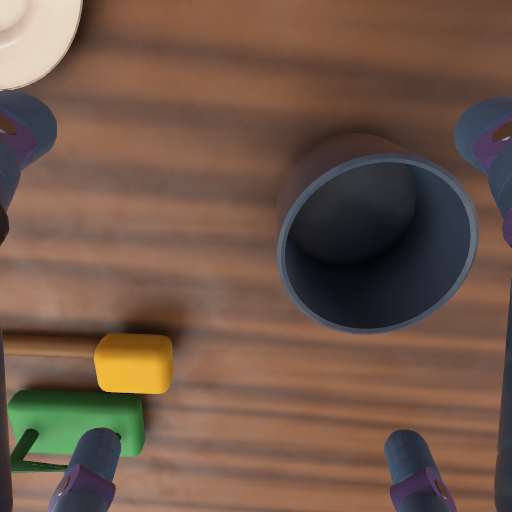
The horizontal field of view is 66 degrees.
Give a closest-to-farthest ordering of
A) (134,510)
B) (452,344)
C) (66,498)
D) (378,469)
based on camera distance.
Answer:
(66,498), (452,344), (378,469), (134,510)

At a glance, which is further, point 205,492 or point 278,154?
point 205,492

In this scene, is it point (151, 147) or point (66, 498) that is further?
point (151, 147)

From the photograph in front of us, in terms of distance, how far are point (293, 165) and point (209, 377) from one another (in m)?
0.20

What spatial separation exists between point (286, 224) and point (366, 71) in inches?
4.51

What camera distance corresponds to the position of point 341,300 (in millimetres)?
243

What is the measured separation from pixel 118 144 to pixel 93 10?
7.4cm

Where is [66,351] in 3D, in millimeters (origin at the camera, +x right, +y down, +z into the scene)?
(-148, 74, 308)

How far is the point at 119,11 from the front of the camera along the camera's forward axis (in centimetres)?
22.3

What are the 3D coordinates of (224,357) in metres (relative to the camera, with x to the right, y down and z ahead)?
(-0.026, 0.084, 0.328)

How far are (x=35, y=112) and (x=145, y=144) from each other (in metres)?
0.14

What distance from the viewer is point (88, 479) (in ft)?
0.56

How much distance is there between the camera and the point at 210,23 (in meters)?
0.23

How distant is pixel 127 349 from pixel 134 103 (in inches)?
6.62

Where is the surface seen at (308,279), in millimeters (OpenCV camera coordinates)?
(33, 15, 247)

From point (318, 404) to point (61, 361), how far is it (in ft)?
0.73

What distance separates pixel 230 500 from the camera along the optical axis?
0.41m

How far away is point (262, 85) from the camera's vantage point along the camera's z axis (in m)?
0.24

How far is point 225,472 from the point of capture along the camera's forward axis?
0.39m

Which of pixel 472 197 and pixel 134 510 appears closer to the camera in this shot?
pixel 472 197

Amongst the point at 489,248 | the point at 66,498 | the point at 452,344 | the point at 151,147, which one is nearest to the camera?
the point at 66,498

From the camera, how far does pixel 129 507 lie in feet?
1.37

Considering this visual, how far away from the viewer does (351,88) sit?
0.24 metres
